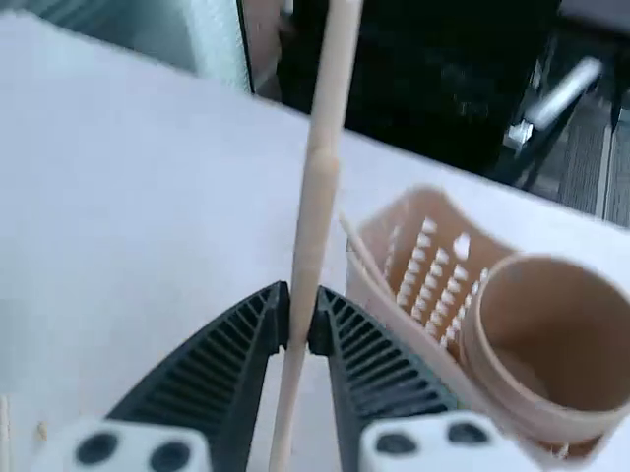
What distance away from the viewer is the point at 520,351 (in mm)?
313

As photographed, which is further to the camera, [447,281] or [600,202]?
[600,202]

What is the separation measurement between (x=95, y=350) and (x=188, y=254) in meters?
0.115

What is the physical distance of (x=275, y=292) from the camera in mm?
128

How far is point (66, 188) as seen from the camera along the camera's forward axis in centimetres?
49.1

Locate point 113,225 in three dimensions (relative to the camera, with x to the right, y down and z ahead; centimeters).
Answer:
(-20.1, -0.4, 45.9)

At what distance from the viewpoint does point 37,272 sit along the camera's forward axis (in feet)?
1.403

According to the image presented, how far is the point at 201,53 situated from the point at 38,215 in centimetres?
69.5

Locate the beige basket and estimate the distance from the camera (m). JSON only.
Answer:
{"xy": [418, 247], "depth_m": 0.305}

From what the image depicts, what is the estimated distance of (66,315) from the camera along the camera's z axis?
15.78 inches

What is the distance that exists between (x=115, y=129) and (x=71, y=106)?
0.267 feet

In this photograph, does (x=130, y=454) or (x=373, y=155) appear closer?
(x=130, y=454)

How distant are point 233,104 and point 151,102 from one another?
0.107 meters

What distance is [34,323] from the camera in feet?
1.301

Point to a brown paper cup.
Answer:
(546, 334)

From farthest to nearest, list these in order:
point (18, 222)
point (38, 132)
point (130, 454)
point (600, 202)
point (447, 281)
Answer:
point (600, 202)
point (38, 132)
point (18, 222)
point (447, 281)
point (130, 454)

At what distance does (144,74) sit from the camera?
61.2 cm

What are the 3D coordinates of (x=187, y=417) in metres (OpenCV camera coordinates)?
(-0.023, 0.035, 0.084)

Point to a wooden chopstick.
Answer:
(317, 197)

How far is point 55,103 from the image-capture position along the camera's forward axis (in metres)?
0.578
